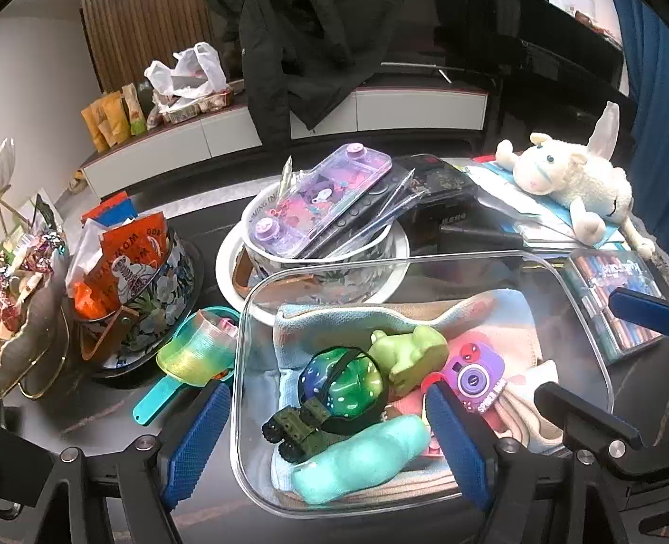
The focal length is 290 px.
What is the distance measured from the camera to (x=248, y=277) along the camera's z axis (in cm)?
29.6

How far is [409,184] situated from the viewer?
0.867 ft

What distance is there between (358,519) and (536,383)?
16.5 centimetres

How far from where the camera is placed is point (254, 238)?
258 mm

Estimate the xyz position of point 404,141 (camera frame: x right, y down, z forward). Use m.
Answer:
(0.324, -0.615, 1.252)

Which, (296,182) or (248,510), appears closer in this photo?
(248,510)

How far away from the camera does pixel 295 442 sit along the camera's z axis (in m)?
0.148

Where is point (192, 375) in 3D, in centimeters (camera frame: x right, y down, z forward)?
(-11.1, 7.8, 19.8)

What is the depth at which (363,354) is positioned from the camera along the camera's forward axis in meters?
0.189

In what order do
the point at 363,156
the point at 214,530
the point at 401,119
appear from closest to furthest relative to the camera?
1. the point at 214,530
2. the point at 363,156
3. the point at 401,119

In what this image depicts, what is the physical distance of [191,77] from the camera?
1.051m

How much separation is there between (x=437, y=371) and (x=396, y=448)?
0.311ft

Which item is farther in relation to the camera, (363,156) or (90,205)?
(90,205)

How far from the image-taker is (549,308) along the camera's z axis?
0.190 meters

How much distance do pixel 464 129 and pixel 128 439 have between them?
1.583 meters

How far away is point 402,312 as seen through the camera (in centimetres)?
21.7

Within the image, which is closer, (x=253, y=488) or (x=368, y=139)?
(x=253, y=488)

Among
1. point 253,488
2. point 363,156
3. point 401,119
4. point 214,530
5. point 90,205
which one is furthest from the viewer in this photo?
point 90,205

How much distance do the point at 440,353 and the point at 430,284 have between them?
2.33 inches

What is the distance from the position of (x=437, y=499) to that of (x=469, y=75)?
5.638 ft

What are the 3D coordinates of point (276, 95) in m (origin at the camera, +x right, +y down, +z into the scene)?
(-0.215, -0.690, 0.977)

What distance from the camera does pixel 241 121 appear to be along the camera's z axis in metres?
1.054

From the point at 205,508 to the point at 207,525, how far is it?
1.5 cm
